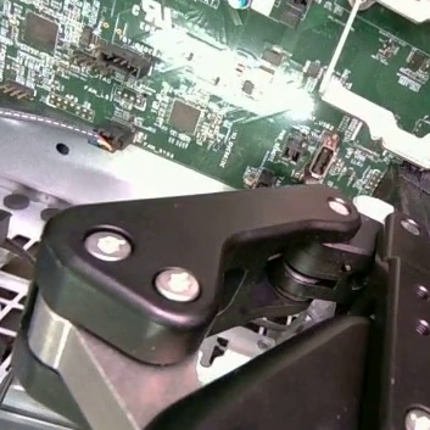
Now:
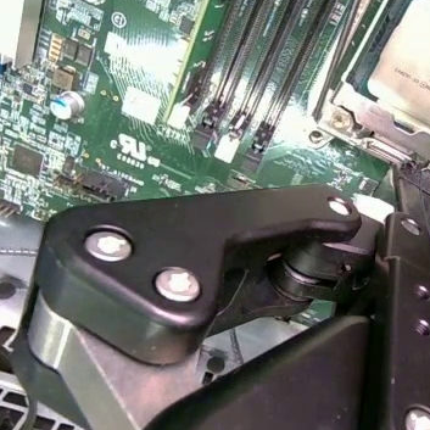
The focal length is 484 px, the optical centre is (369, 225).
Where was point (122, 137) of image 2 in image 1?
[145, 1]
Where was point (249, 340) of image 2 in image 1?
hidden
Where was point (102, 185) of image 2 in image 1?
[125, 57]
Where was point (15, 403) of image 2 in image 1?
hidden
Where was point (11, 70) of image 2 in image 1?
out of view
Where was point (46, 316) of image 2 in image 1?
on the gripper
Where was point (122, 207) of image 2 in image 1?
on the gripper
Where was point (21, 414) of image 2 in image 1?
hidden
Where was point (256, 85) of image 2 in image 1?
out of view
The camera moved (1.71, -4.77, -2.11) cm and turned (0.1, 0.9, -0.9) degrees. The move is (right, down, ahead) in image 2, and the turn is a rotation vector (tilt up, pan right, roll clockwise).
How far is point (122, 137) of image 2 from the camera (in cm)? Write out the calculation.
Match in image 1: (145, 1)
Lens distortion: small
Without the rotation = (145, 1) rotated by (-0.1, -0.9, 0.9) degrees = (139, -3)
Disparity in y = -3 - 137 = -140 px
Pixels from centre = -3 - 225 = -228 px
Depth = (focal length * move down - pixels from centre * move ahead) / disparity = (484 * (-4.77) - (-228) * (-2.11)) / (-140) = (-2308.68 - 481.08) / (-140) = -2789.76 / (-140) = 19.9 cm
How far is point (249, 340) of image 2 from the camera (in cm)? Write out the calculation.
Match in image 1: hidden, so can't triangulate
Estimated depth ~ 25.5 cm
